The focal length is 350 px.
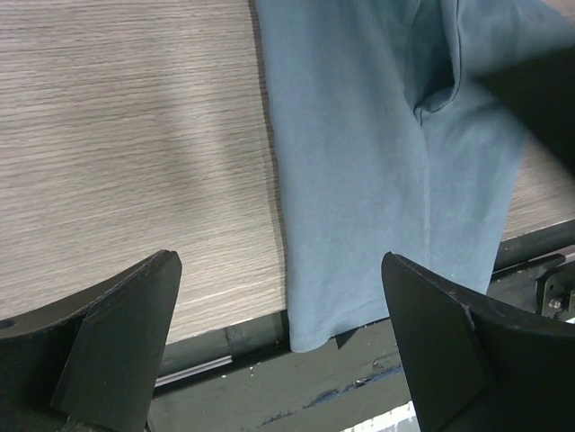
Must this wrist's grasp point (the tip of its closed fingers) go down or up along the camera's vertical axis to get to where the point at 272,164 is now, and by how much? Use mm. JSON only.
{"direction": "up", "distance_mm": 56}

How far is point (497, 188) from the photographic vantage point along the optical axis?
309mm

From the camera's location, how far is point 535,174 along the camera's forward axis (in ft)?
1.13

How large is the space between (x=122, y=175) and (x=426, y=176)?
22.7cm

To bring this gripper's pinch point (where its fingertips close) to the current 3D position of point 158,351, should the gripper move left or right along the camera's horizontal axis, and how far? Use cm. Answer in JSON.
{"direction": "left", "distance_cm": 4.3}

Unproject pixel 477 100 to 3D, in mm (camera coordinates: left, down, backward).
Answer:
(-138, -86, -255)

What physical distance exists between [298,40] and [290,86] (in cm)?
2.9

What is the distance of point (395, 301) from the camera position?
134 mm

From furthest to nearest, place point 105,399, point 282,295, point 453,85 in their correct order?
1. point 282,295
2. point 453,85
3. point 105,399

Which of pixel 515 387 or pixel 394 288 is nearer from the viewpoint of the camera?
pixel 515 387

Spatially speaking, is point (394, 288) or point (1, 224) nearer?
point (394, 288)

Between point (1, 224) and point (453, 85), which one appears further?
point (453, 85)

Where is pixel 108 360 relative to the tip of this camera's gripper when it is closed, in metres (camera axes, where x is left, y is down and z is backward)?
(0.043, 0.019, 0.059)

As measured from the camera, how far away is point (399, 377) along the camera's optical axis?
346 millimetres

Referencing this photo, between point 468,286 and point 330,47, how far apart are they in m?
0.25

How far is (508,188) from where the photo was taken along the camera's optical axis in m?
0.31

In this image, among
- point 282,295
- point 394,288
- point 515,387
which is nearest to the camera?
point 515,387

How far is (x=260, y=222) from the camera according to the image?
0.26 metres

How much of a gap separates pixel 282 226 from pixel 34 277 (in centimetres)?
16.3

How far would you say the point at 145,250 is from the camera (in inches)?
9.24

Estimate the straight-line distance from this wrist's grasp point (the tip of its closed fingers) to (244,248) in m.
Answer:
0.11

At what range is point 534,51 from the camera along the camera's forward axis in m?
0.23

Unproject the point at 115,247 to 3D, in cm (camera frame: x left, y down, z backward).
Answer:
(11.2, 1.9, -22.7)

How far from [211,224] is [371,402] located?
24.1 cm

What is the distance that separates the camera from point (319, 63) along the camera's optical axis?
236 mm

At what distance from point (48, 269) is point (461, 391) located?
0.23 m

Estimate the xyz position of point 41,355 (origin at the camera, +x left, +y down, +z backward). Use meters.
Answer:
(0.046, 0.026, -0.066)
